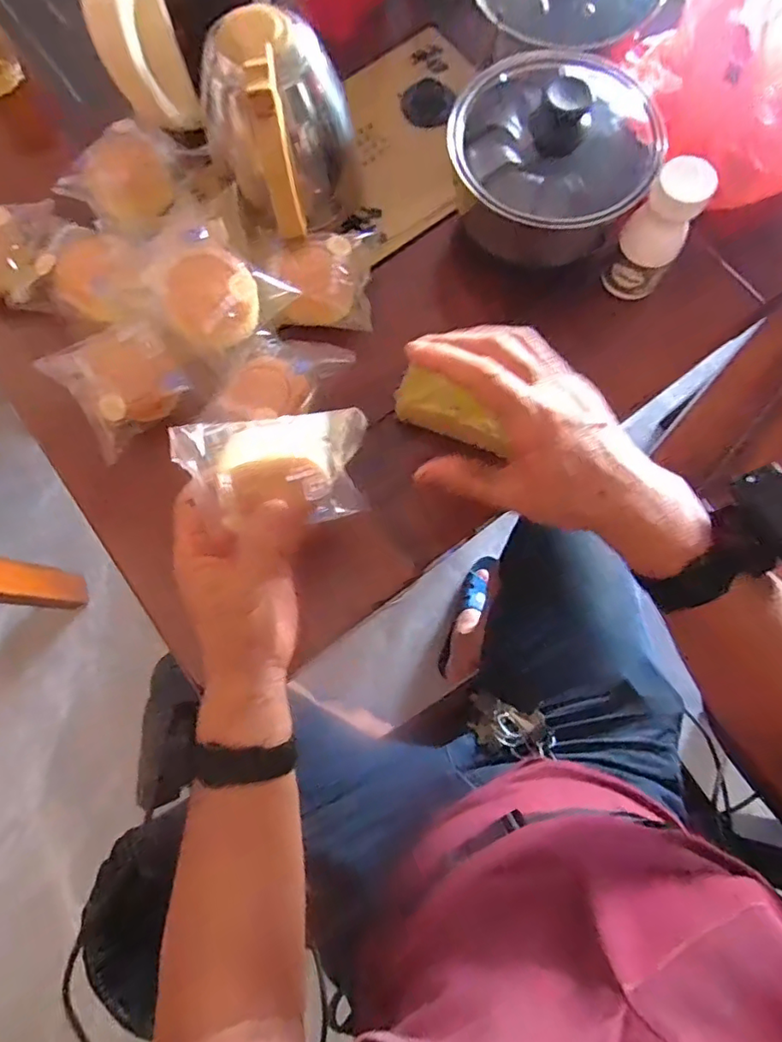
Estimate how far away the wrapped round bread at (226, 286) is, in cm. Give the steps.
Edges: (171, 213), (252, 336)
True size ≈ 11.8 cm
Size in the image = sqrt((252 - 171)^2 + (336 - 213)^2) = 147 px
Focal length ≈ 540 px
Distance = focal length * true size / size in the image = 540 * 11.8 / 147 = 43.3 cm
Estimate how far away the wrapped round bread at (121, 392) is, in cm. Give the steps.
Edges: (38, 359), (115, 462)
True size ≈ 10.6 cm
Size in the image = sqrt((115 - 38)^2 + (462 - 359)^2) = 129 px
Distance = focal length * true size / size in the image = 540 * 10.6 / 129 = 44.4 cm
